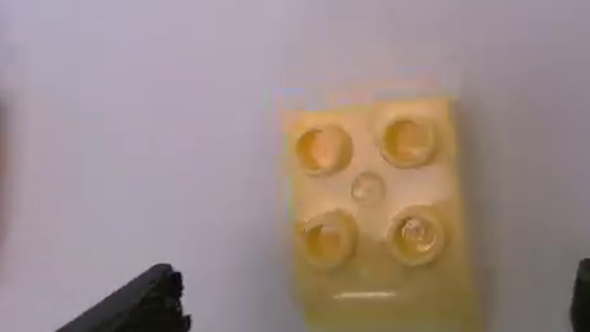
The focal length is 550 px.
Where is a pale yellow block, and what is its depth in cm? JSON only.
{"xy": [375, 221], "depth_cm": 9.6}
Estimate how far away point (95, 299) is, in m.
0.131
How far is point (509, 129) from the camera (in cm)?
11.3
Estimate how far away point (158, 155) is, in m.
0.130
